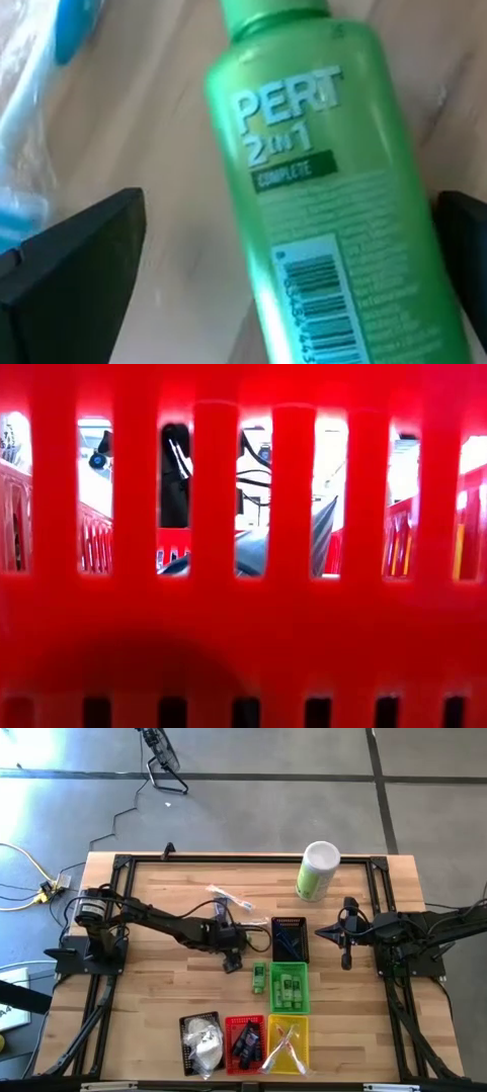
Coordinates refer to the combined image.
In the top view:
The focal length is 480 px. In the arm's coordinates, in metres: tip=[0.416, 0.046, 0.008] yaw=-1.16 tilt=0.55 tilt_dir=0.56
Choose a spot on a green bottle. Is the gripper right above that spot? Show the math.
Green bottle: at (327, 208)
Spot straight below the gripper: (292, 221)
Gap right in the image: about 0.007 m
Gap up in the image: about 0.001 m
Image right, in the arm's axes = (cos(yaw), sin(yaw)) = (cos(-1.16), sin(-1.16)) = (0.399, -0.917)
Image up, in the arm's axes = (-sin(yaw), cos(yaw)) = (0.917, 0.399)
Move = gap right * image right + gap up * image up = 0.007 * (0.399, -0.917) + 0.001 * (0.917, 0.399) = (0.004, -0.006) m
Target = tip + move = (0.416, 0.046) + (0.004, -0.006) = (0.420, 0.040) m
Length of the move = sqrt(0.004^2 + (-0.006)^2) = 0.007 m
Lined up (within 0.02 m)? 0.007 < 0.02, so yes
